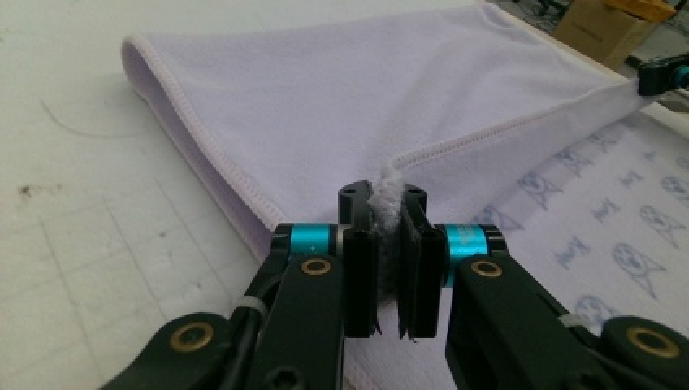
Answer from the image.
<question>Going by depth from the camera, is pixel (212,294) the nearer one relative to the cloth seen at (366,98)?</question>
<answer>yep</answer>
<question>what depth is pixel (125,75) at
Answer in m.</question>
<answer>0.186m, roughly.</answer>
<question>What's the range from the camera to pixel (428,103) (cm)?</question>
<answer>The camera is 23.7cm from pixel (428,103).</answer>
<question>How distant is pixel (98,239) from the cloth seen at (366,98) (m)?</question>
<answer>About 0.162m.</answer>
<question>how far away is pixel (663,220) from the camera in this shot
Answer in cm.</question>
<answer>21.7cm from the camera.</answer>
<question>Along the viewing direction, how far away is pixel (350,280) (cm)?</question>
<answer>Roughly 7.9cm.</answer>
